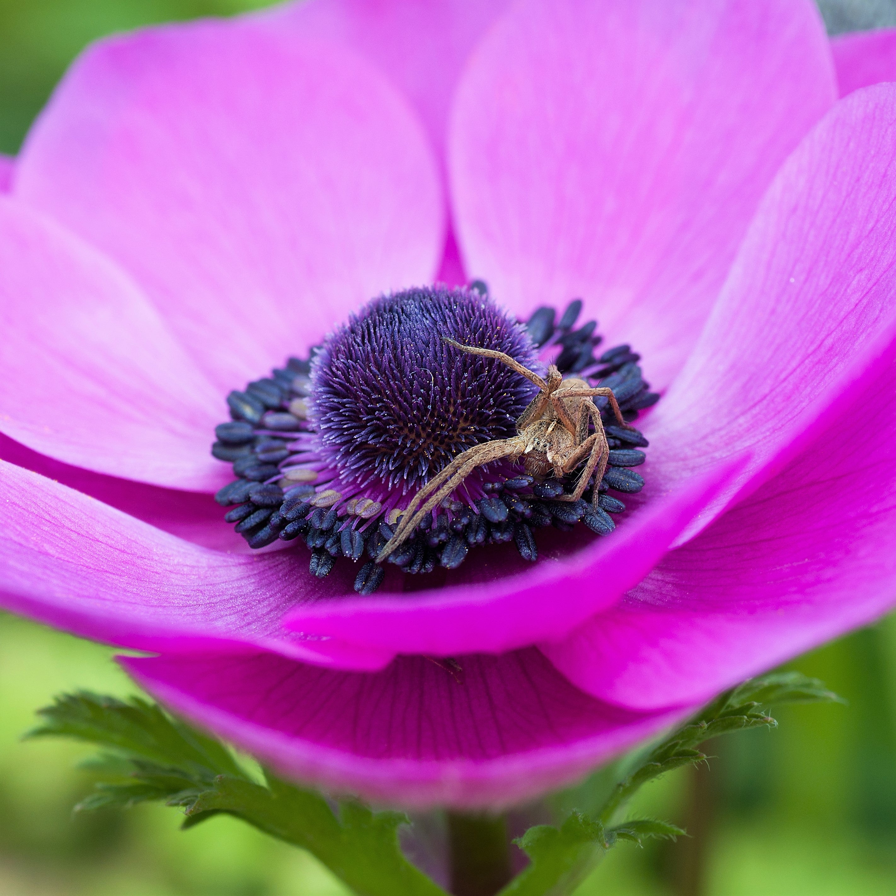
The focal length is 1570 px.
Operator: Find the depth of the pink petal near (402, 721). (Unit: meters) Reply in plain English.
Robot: From the lens, the pink petal near (402, 721) is about 0.086 m away.
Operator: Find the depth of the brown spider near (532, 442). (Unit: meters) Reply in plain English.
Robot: From the lens, the brown spider near (532, 442) is about 0.099 m away.
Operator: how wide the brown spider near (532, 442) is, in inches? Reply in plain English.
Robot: The span of the brown spider near (532, 442) from edge to edge is 0.5 in.
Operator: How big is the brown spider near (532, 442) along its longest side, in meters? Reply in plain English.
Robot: The maximum extent of the brown spider near (532, 442) is roughly 0.018 m.
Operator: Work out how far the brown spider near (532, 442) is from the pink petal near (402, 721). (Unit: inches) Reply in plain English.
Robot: Straight-line distance, the brown spider near (532, 442) to the pink petal near (402, 721): 0.8 in.
